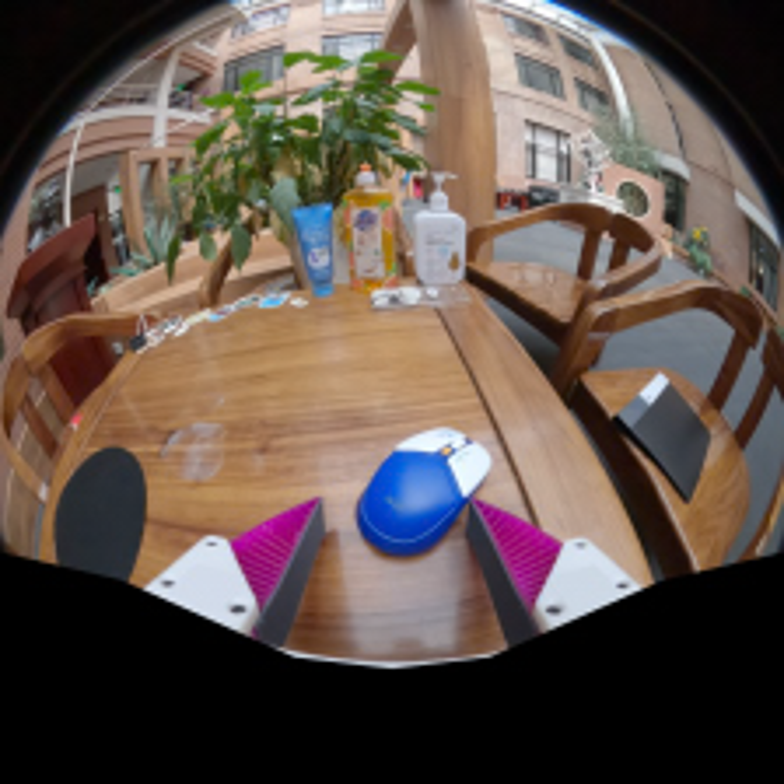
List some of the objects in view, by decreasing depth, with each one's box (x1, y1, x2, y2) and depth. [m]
- wooden chair: [200, 210, 413, 308], 1.451 m
- wooden chair: [466, 203, 662, 343], 0.849 m
- white pump bottle: [413, 172, 466, 287], 0.445 m
- yellow liquid soap bottle: [343, 164, 399, 294], 0.436 m
- blue squeeze tube: [290, 203, 332, 298], 0.427 m
- blue and white computer mouse: [357, 427, 490, 556], 0.178 m

